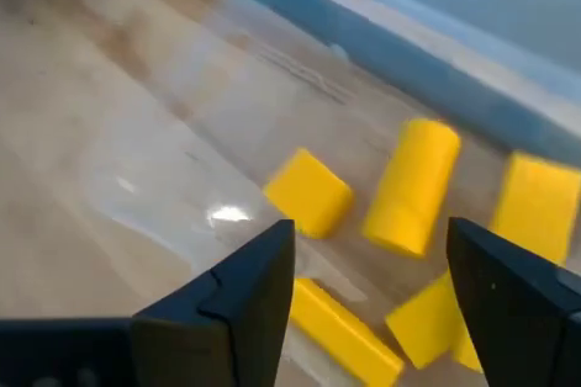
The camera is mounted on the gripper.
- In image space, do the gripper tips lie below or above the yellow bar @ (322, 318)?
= above
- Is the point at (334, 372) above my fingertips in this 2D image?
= no
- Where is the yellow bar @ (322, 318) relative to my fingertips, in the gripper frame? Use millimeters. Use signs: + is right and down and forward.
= [-17, 66, 42]
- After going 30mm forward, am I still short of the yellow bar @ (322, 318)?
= yes
